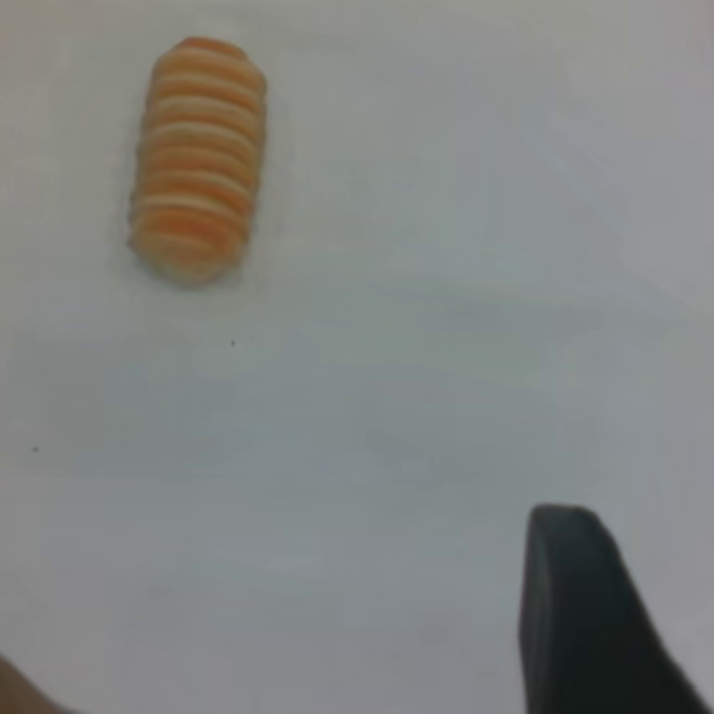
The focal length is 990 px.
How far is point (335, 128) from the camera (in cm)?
55.9
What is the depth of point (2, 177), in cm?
53.7
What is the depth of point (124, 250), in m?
0.514
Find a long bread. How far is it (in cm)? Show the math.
Pixel: (196, 159)
Opposite edges: (138, 152), (261, 170)
Apparent size = sqrt((261 - 138)^2 + (170 - 152)^2) = 124 px
Actual size ≈ 6.3 cm
Distance = focal length * actual size / apparent size = 990 * 6.3 / 124 = 50.3 cm
